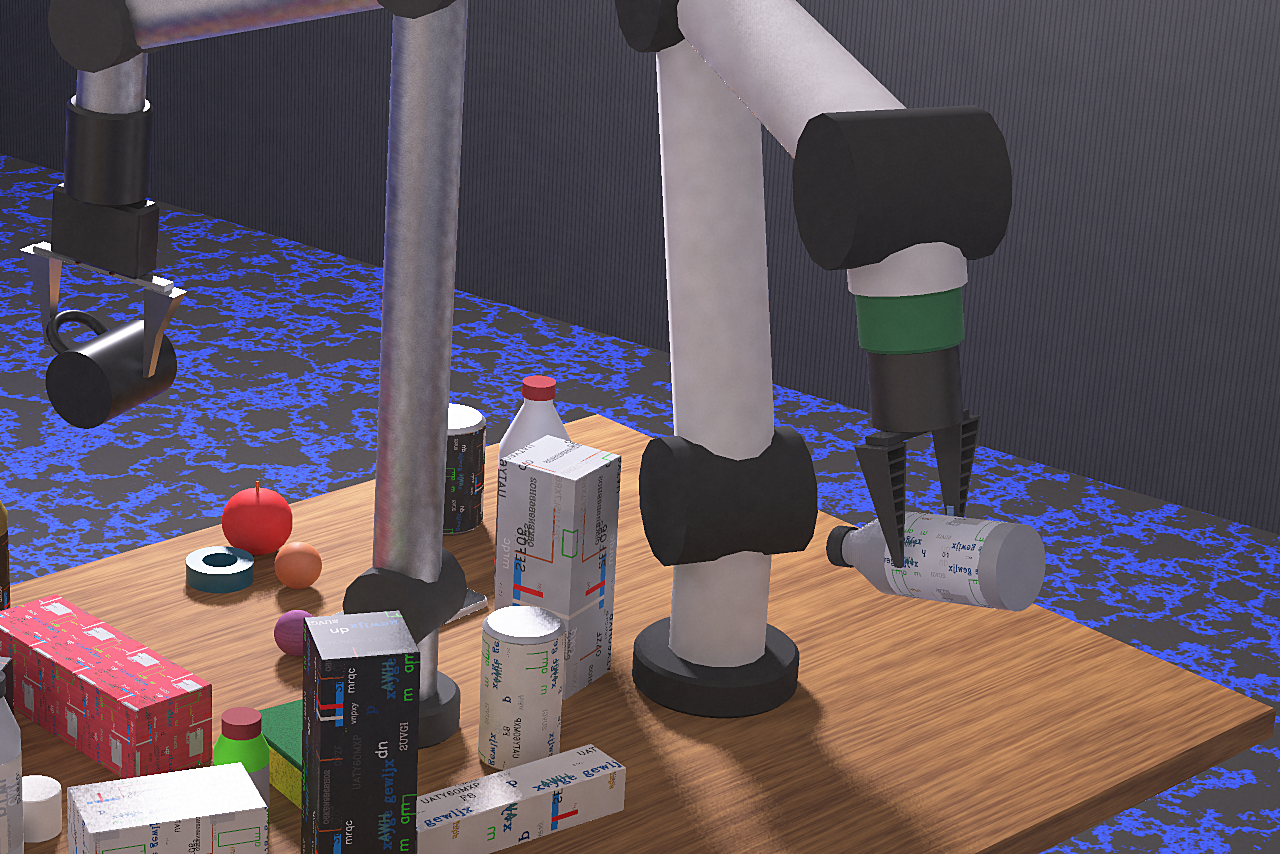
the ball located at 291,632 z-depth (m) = 2.4
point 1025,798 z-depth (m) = 2.3
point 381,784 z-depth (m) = 2.0
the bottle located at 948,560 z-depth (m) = 2.0
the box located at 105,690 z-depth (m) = 2.2
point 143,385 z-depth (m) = 2.4
